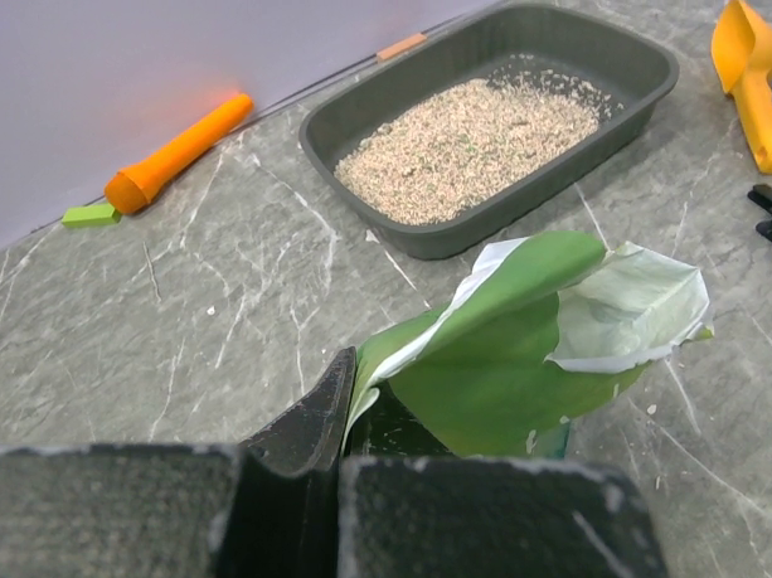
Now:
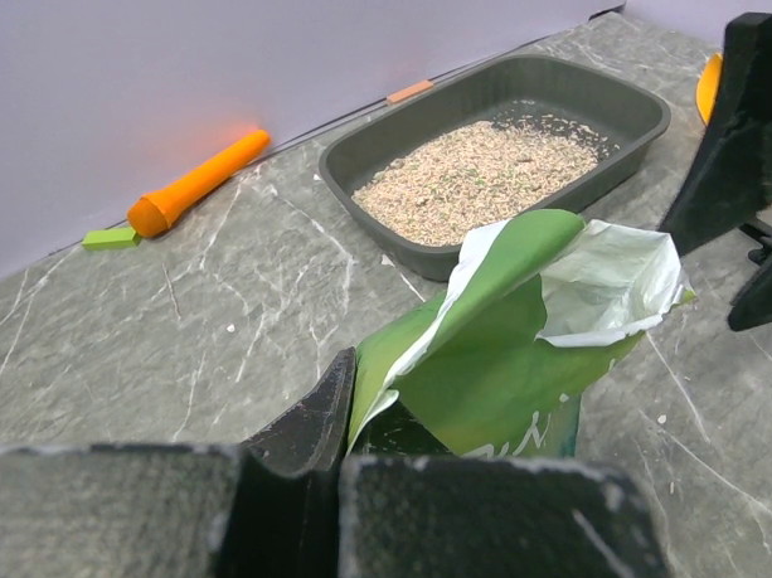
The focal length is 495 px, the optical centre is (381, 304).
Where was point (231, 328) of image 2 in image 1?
[211, 310]
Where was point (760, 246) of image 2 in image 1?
[770, 217]
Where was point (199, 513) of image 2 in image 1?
on the gripper
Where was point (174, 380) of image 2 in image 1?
[154, 366]
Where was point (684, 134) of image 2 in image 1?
[695, 90]
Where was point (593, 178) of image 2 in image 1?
[594, 143]
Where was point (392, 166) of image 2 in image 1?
[379, 132]
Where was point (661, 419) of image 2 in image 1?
[651, 410]
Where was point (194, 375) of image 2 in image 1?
[174, 361]
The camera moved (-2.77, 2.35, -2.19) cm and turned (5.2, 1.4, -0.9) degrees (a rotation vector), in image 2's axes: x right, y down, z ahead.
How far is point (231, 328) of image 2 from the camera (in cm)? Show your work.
Match in image 1: (211, 310)
Lens distortion: small
Corrected for the turn = (211, 310) rotated by (-5.2, -1.4, 0.9) degrees = (196, 353)
Shift in x = 196 - 231 = -35 px
Pixels from centre = 196 - 381 = -185 px
Depth = (focal length * move right - pixels from centre * move ahead) / shift = (495 * (-2.77) - (-185) * (-2.19)) / (-35) = (-1371.15 - 405.15) / (-35) = -1776.3 / (-35) = 50.8 cm
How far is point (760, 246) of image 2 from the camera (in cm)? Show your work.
Match in image 1: (770, 217)
Lens distortion: small
Corrected for the turn = (770, 217) rotated by (-5.2, -1.4, 0.9) degrees = (748, 270)
Shift in y = 270 - 246 = 24 px
Pixels from centre = 270 - 304 = -34 px
Depth = (focal length * move down - pixels from centre * move ahead) / shift = (495 * 2.35 - (-34) * (-2.19)) / 24 = (1163.25 - 74.46) / 24 = 1088.79 / 24 = 45.4 cm
